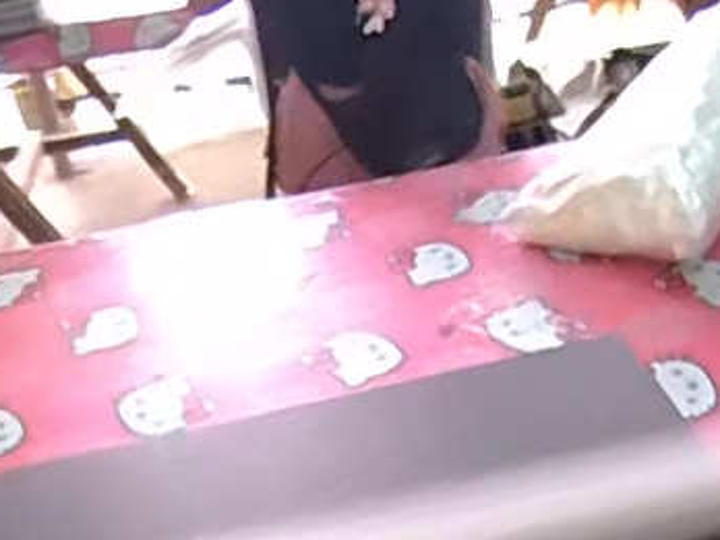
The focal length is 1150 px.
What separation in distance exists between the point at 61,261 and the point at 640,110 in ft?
2.019

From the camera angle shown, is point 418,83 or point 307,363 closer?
point 307,363

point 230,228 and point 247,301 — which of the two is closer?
point 247,301

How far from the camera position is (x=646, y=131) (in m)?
1.099

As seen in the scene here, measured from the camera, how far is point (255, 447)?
0.796 metres

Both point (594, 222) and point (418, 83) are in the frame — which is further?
point (418, 83)

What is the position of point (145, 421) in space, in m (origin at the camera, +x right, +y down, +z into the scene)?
(-0.173, 0.122, 0.947)

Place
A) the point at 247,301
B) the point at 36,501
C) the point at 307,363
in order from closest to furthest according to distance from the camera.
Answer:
the point at 36,501 → the point at 307,363 → the point at 247,301

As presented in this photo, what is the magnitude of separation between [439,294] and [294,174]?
2.285ft

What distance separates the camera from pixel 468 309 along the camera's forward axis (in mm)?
1035

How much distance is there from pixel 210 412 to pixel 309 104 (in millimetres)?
796

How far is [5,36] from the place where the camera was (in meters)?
2.043

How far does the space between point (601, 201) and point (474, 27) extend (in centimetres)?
75.7

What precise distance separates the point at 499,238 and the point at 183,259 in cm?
32.4

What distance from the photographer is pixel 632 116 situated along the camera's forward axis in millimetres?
1145

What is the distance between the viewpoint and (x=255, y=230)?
1.223 m

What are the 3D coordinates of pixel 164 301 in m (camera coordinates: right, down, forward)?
(-0.187, 0.029, 1.114)

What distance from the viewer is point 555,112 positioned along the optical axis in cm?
249.6

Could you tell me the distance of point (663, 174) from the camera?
1021 mm

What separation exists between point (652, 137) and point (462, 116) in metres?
0.625

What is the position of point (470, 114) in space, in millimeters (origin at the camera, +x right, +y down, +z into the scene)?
(163, -228, 1684)

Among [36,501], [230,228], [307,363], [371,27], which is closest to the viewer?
[36,501]

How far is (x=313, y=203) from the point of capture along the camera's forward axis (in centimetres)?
127.8
